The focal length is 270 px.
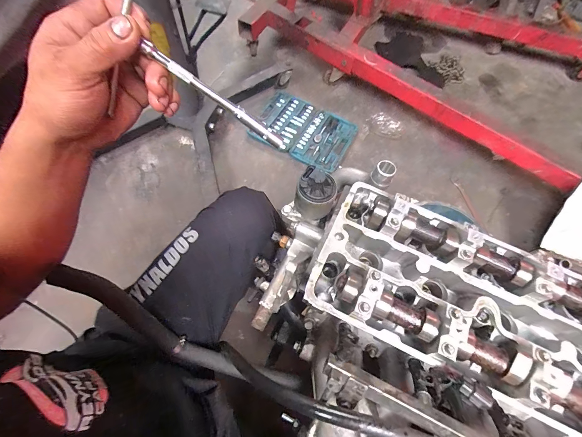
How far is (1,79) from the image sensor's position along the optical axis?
63.7 cm

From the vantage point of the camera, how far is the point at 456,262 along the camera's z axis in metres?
0.346

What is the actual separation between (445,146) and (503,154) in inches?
9.17

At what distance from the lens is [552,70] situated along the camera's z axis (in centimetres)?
147.2

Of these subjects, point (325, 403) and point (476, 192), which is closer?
point (325, 403)

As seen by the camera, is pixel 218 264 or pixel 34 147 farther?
pixel 218 264

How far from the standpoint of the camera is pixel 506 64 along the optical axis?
146.8 cm

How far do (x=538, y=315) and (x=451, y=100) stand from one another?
96.0 cm

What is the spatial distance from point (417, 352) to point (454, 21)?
1.800 metres

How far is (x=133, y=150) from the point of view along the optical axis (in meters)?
0.991

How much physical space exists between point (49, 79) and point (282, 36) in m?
1.354

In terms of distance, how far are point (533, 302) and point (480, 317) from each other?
0.067 meters

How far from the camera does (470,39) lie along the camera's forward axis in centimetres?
150.5

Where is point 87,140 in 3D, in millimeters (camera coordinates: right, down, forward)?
(-178, -68, 240)

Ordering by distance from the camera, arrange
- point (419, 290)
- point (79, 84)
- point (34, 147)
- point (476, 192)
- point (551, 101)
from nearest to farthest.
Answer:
1. point (79, 84)
2. point (34, 147)
3. point (419, 290)
4. point (476, 192)
5. point (551, 101)

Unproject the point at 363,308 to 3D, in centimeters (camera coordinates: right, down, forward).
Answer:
(7.8, 9.7, 29.5)

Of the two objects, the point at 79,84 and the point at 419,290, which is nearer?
the point at 79,84

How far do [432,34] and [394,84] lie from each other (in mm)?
735

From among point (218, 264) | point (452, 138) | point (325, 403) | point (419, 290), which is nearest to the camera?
point (325, 403)

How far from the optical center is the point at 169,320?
42.1 cm

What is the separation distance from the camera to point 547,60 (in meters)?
1.497

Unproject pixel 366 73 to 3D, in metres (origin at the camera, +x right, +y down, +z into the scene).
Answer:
(0.318, -0.613, 1.160)

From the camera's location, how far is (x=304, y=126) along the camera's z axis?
1146 mm
